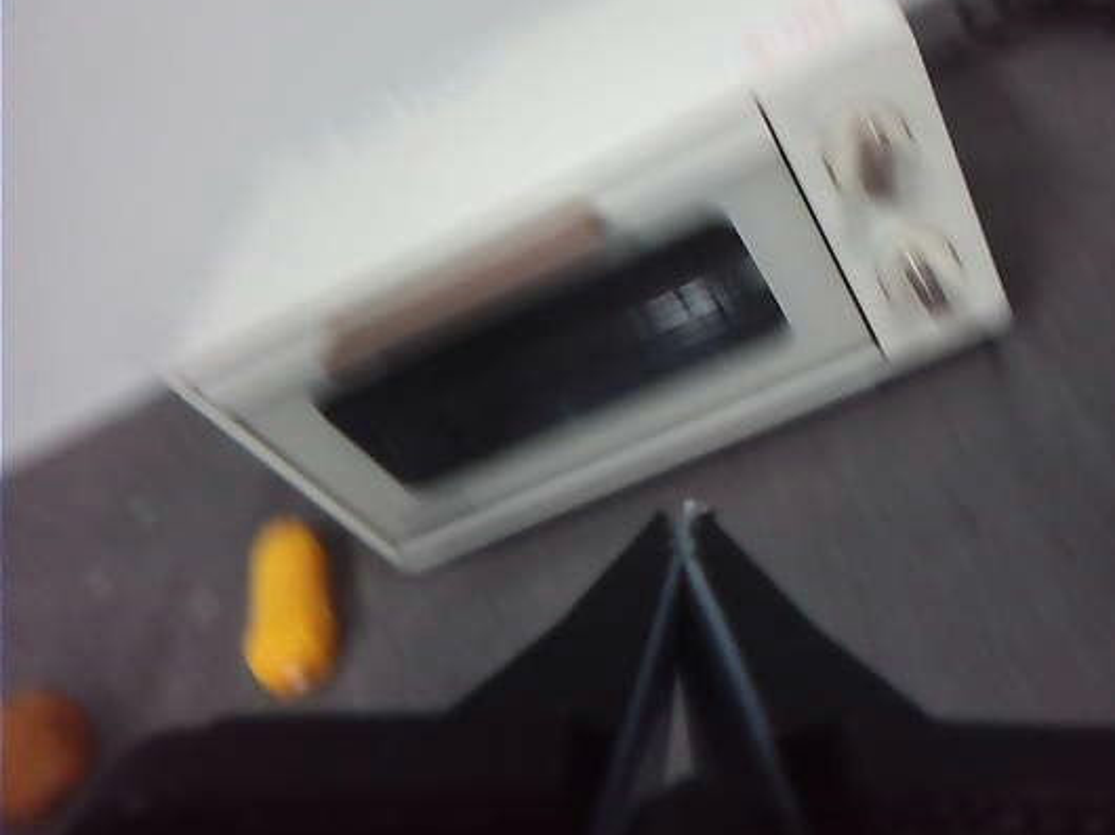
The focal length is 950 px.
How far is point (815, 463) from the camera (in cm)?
49.2
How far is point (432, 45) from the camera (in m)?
0.779
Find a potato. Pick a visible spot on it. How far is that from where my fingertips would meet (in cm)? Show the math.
Where the fingertips would meet: pixel (689, 533), depth ≈ 13.4 cm
Potato: pixel (38, 751), depth ≈ 54.6 cm
Forward = object depth - fingertip depth = 54.6 - 13.4 = 41.2 cm
Right of the fingertips ≈ -37.6 cm
Down from the fingertips ≈ 20.7 cm
Straight-line distance = sqrt(forward^2 + right^2 + down^2) = sqrt(41.2^2 + (-37.6)^2 + 20.7^2) = 59.5 cm
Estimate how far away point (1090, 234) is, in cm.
51.8
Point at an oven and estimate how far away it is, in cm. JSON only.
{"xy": [592, 291], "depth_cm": 42.9}
